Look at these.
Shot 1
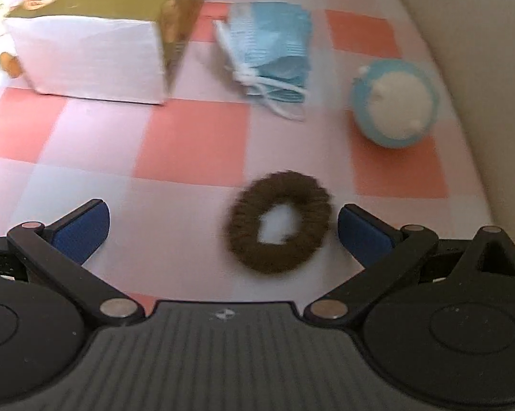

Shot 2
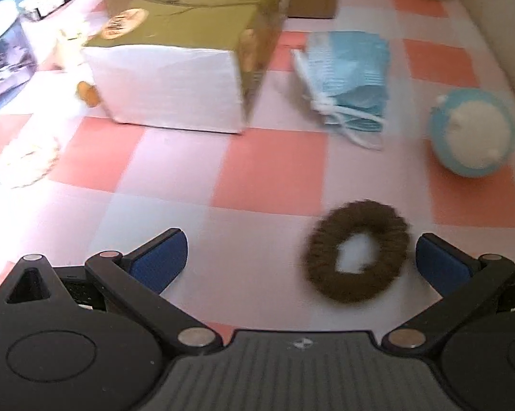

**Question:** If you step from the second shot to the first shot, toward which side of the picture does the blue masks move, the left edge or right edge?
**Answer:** left edge

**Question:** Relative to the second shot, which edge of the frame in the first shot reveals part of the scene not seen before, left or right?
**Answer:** right

